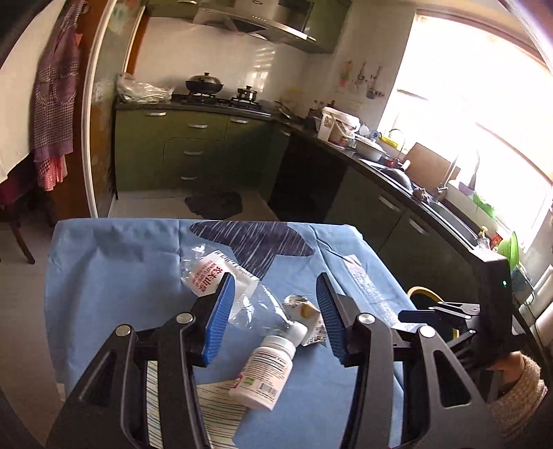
In this picture, how far from the camera is the spot at (162, 336), in cm? Leave out the unit. 6.3
In this picture, how far from the camera is the white pill bottle at pixel (264, 373), in cm? Leave out the unit. 16.7
In this picture, how far from the camera is the blue cloth at pixel (114, 276), in cm? Leave out the unit. 23.0
In this picture, how far from the camera is the spot at (299, 204), in cm? Leave out the unit. 143.7
In this picture, how far from the camera is the spot at (177, 111), in cm? Leave out the unit. 122.0
In this picture, how far from the camera is the spot at (163, 175), in cm? Leave out the unit. 147.8
From this vantage point, how far off is the spot at (297, 201), in cm? Leave out the unit. 145.1
